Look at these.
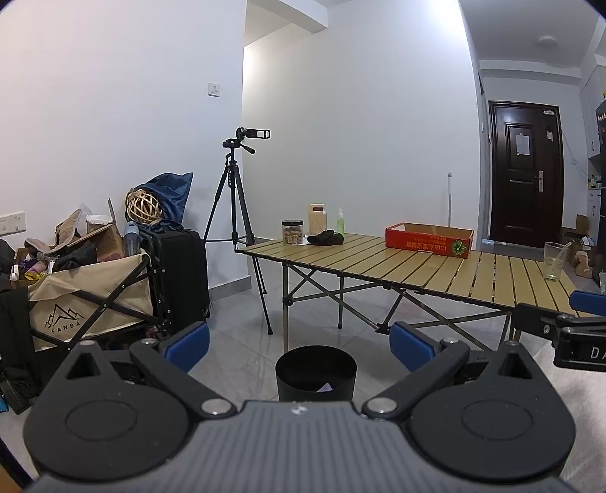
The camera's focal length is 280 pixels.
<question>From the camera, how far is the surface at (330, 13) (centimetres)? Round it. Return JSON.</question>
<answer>{"result_cm": 215}</answer>
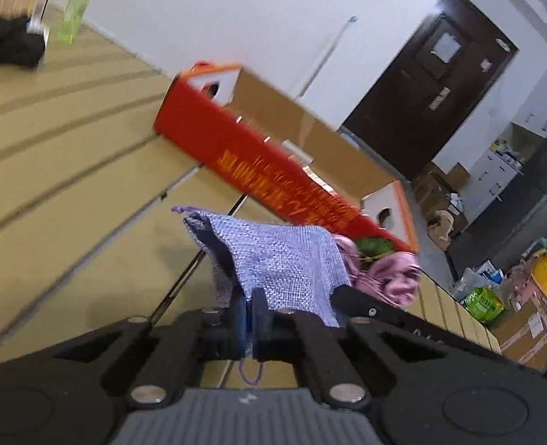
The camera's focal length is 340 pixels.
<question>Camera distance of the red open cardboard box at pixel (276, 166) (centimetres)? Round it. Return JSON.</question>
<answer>{"result_cm": 35}</answer>
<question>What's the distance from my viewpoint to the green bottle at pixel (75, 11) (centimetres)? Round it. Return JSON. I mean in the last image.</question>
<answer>{"result_cm": 37}</answer>
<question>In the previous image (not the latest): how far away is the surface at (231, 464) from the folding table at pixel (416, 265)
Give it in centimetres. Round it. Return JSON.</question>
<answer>{"result_cm": 85}</answer>
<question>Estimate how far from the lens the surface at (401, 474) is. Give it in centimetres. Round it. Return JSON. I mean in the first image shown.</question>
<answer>{"result_cm": 4}</answer>
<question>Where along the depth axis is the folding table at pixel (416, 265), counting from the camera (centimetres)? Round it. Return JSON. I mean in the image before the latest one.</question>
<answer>{"result_cm": 81}</answer>
